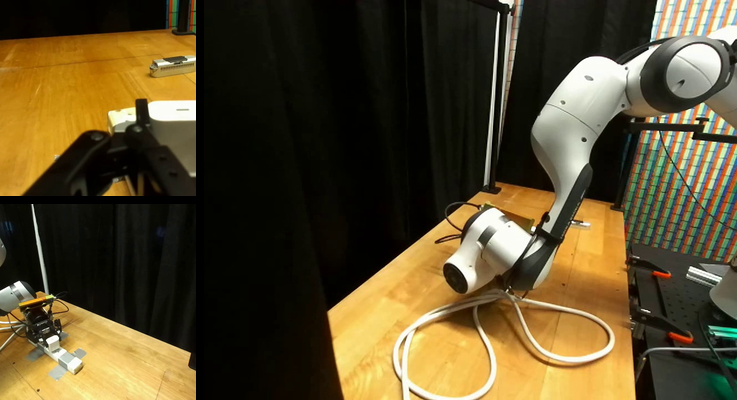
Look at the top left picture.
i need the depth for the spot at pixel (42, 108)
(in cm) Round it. roughly 35 cm
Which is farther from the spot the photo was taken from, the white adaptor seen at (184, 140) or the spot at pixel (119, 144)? the white adaptor seen at (184, 140)
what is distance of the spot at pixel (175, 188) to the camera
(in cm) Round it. roughly 7 cm
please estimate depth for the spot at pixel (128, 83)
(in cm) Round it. roughly 40 cm
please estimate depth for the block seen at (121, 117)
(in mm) roughly 256 mm
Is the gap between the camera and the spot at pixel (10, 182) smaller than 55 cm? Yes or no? yes
